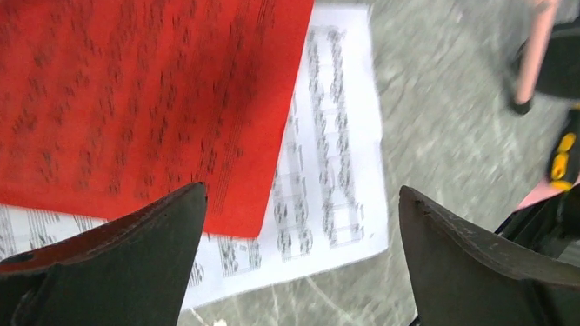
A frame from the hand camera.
Pushing the red page @ [104, 77] in a straight line until it touches the yellow-handled screwdriver @ [564, 156]: which way does the red page @ [104, 77] travel in the camera's view, left or right?

Right

If I want to set a napkin beside the white page @ [331, 139] on the side away from the red page @ [104, 77], which side of the white page @ [331, 139] is that in the image, right or left?

Right

Nudge the white page @ [331, 139] a little rightward in the picture: are the yellow-handled screwdriver @ [564, 156] and the white page @ [331, 139] then further apart or closer together?

Closer together

